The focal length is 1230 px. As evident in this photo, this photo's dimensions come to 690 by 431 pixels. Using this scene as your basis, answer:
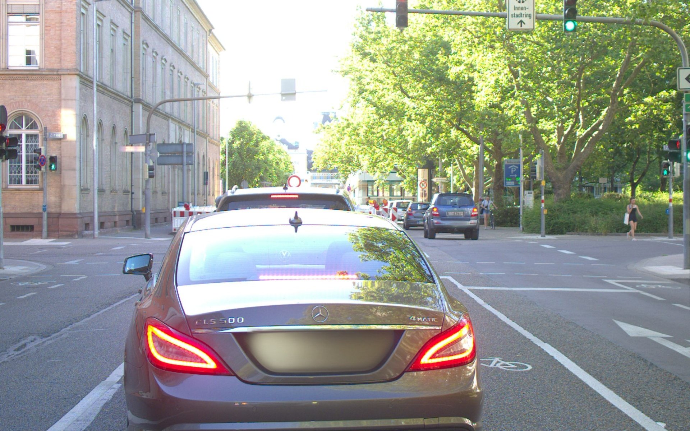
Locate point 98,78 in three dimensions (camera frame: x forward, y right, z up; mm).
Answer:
(46007, -9121, 4940)

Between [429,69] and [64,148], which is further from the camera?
[429,69]

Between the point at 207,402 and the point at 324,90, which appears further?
the point at 324,90

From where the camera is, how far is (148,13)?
5662 centimetres

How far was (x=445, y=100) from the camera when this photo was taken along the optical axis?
65.9 meters

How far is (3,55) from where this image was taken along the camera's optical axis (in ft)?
145

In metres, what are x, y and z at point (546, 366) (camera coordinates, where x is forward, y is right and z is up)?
(11.18, 1.85, -1.41)

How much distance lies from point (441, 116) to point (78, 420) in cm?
7061

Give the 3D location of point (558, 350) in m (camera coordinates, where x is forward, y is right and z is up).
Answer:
(12.39, 2.17, -1.39)

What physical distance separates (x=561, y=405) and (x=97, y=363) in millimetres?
4489

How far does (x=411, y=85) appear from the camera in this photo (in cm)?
7233

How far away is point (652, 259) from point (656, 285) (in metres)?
9.20

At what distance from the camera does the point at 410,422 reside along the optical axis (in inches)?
222

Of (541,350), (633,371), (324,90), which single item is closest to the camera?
(633,371)

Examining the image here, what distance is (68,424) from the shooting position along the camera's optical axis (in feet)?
27.6

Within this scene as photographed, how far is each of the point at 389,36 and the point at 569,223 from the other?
22679 millimetres

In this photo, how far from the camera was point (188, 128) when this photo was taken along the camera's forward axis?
6977cm

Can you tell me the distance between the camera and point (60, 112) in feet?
146

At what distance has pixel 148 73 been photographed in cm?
5675

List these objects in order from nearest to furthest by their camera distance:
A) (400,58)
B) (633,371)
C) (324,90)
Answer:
1. (633,371)
2. (324,90)
3. (400,58)

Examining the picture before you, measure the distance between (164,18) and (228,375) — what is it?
5823 cm

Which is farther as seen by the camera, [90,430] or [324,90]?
[324,90]

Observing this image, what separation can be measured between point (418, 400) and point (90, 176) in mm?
40084
